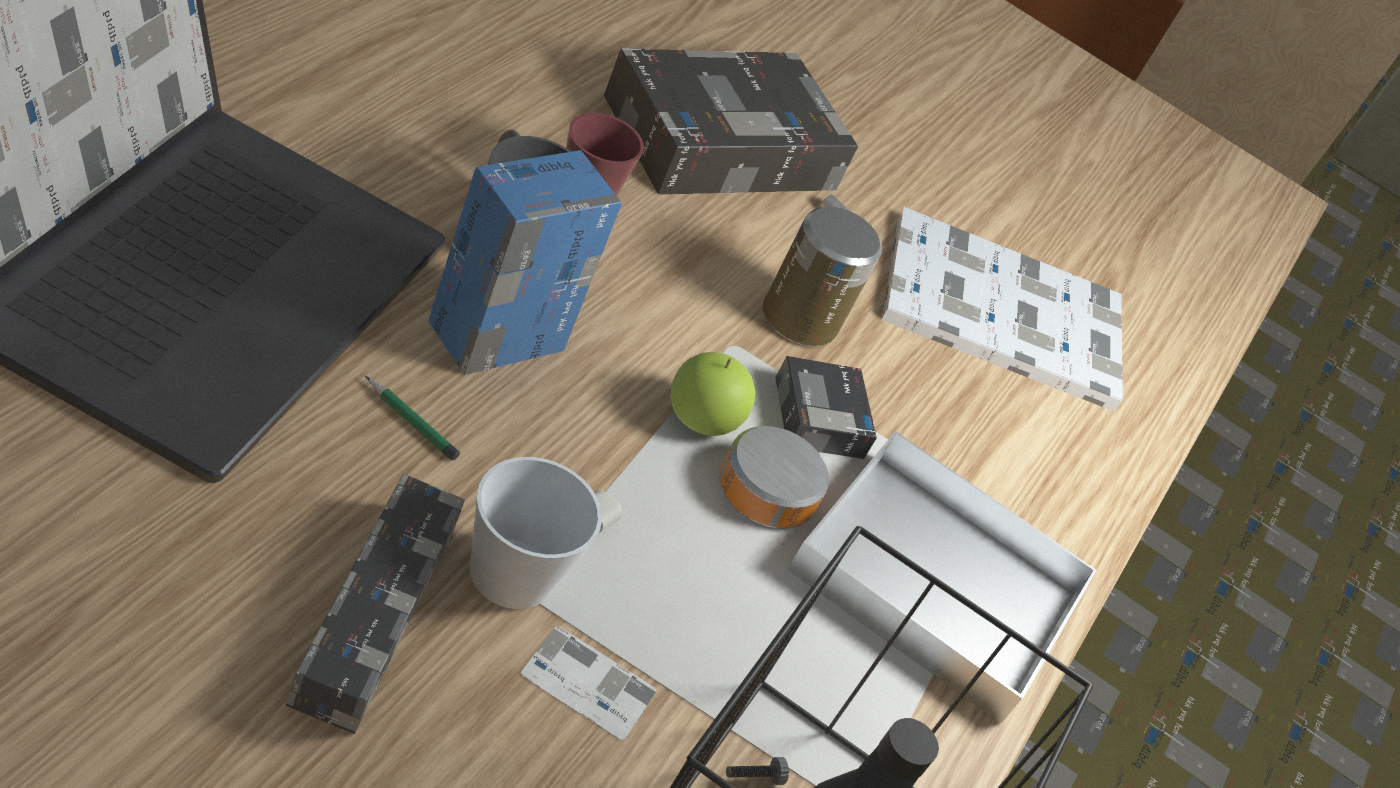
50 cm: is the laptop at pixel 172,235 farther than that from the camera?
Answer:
Yes
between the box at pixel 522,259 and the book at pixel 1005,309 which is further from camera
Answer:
book
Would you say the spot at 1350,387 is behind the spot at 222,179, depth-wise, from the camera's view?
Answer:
Yes
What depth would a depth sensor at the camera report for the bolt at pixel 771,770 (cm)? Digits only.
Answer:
116
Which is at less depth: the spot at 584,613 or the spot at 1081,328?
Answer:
spot at 584,613
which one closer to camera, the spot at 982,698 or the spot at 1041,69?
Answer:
spot at 982,698
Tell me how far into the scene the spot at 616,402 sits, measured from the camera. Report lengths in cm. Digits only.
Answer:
138
